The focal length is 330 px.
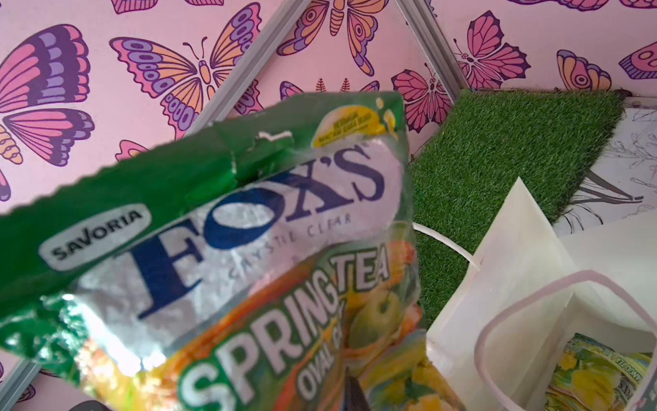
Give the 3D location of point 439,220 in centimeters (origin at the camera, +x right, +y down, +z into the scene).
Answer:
(19.7, 2.6, 59.9)

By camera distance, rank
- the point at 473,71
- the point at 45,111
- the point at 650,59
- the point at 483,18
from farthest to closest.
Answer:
the point at 473,71, the point at 483,18, the point at 650,59, the point at 45,111

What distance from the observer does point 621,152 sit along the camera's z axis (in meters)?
0.475

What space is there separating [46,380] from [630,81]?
1.020 meters

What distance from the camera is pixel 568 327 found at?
37.7 centimetres

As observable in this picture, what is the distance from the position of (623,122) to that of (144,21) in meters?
0.696

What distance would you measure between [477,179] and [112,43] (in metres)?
0.606

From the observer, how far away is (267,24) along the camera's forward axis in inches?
20.65

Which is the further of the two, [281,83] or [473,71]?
[473,71]

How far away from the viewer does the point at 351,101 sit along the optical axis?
0.294ft

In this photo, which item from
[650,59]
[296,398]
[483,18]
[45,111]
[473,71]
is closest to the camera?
[296,398]

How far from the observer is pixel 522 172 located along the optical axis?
54.6cm

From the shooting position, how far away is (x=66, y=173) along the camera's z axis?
46.1 centimetres

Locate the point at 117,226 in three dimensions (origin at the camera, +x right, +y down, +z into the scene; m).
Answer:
(-0.039, 0.004, 0.058)

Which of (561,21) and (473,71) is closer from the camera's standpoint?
(561,21)

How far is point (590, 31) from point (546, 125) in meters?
0.129

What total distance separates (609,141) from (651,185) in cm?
8.7

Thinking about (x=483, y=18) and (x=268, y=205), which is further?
(x=483, y=18)

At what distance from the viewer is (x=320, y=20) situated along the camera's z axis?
577 mm

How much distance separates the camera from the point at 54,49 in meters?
0.419

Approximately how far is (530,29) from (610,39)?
0.106 meters

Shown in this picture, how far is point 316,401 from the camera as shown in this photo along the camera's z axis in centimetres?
6.4

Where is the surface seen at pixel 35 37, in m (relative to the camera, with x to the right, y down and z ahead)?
(-0.378, -0.202, 0.407)
